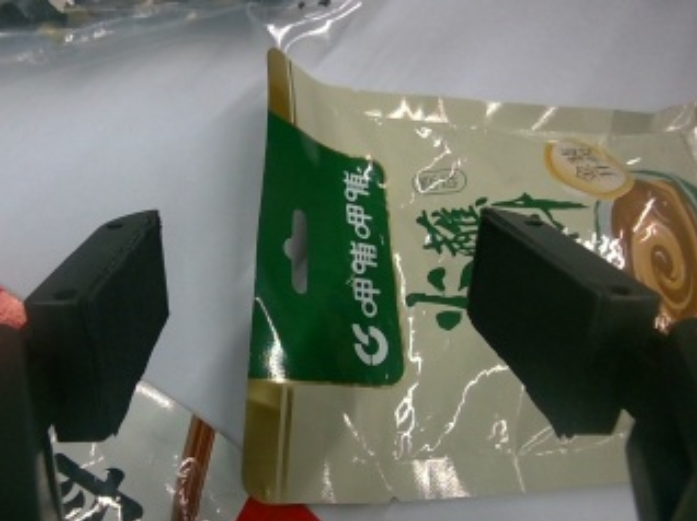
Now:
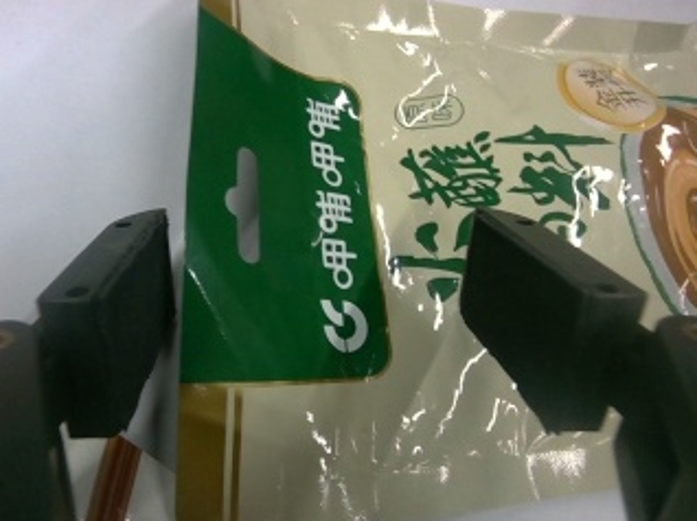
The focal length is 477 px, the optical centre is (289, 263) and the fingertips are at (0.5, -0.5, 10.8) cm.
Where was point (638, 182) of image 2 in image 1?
[610, 239]
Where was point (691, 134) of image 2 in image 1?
[655, 201]
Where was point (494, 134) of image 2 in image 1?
[491, 199]
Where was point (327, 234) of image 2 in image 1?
[358, 275]
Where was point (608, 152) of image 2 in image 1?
[584, 214]
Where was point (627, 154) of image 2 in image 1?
[600, 216]
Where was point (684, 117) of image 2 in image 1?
[650, 187]
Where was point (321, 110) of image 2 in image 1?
[354, 180]
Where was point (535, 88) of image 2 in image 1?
[526, 163]
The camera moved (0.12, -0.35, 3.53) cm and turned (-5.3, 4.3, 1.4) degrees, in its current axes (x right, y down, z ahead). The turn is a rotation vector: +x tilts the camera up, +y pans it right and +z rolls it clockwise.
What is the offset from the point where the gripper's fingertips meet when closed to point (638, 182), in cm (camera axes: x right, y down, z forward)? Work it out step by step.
Match in image 1: (610, 239)
Lens distortion: small
Corrected for the turn = (610, 239) rotated by (5.3, -4.3, -1.4) degrees = (562, 189)
Parallax in x = 562 − 638 = -76 px
Pixels from centre = 562 − 289 = 273 px
Depth = (focal length × move right − pixels from centre × move ahead) / parallax = (477 × 0.12 − 273 × 3.53) / (-76) = (57.24 − 963.69) / (-76) = -906.45 / (-76) = 11.9 cm
Right of the camera = (x − centre x) × depth / focal length = (638 − 289) × 11.9 / 477 = 8.7 cm
Down from the camera = (y − centre y) × depth / focal length = (182 − 263) × 11.9 / 477 = -2.0 cm
From the fingertips = (right, down, depth) − fingertips = (8.7, -2.0, 11.9) − (0.5, -0.5, 10.8) = (8.2, -1.5, 1.1) cm
Between the fingers? no
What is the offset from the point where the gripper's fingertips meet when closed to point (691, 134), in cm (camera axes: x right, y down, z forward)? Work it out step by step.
Match in image 1: (655, 201)
Lens distortion: small
Corrected for the turn = (655, 201) rotated by (5.3, -4.3, -1.4) degrees = (605, 152)
Parallax in x = 605 − 691 = -86 px
Pixels from centre = 605 − 289 = 316 px
Depth = (focal length × move right − pixels from centre × move ahead) / parallax = (477 × 0.12 − 316 × 3.53) / (-86) = (57.24 − 1115.48) / (-86) = -1058.24 / (-86) = 12.3 cm
Right of the camera ≈ 10.5 cm
Down from the camera ≈ -3.4 cm
From the fingertips = (right, down, depth) − fingertips = (10.5, -3.4, 12.3) − (0.5, -0.5, 10.8) = (10.0, -2.9, 1.5) cm
Between the fingers? no
